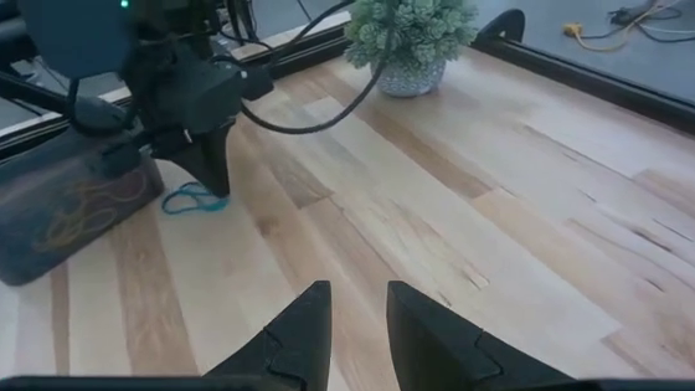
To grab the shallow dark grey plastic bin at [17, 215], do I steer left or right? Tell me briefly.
From what I can see, left.
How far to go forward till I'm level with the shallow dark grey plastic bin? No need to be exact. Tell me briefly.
23 cm.
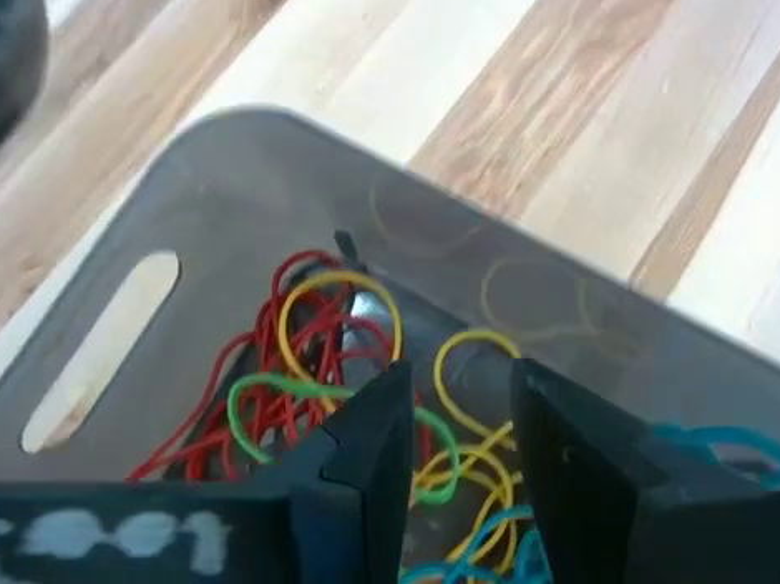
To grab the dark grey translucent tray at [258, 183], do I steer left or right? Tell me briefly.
From what I can see, left.
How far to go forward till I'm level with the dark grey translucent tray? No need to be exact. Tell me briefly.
11 cm.
